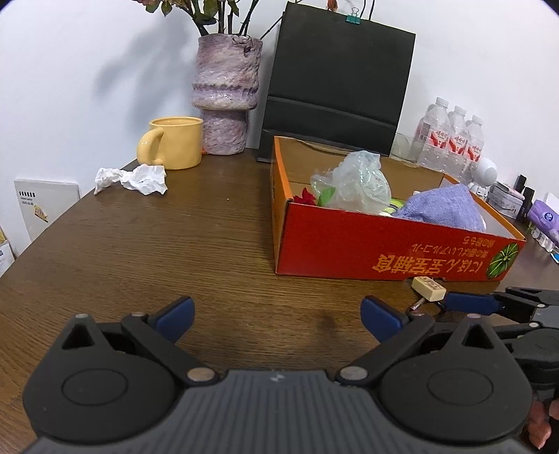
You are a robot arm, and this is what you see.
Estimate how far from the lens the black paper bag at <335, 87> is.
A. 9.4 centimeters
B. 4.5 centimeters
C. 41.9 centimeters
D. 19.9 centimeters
C
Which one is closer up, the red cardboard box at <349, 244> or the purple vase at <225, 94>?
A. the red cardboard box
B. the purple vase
A
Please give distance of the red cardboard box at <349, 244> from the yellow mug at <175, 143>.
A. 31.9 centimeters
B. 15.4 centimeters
A
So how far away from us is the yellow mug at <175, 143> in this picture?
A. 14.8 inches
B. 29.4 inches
A
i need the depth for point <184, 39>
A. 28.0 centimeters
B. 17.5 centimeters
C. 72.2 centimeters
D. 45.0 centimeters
D
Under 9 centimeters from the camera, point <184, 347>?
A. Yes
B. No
B
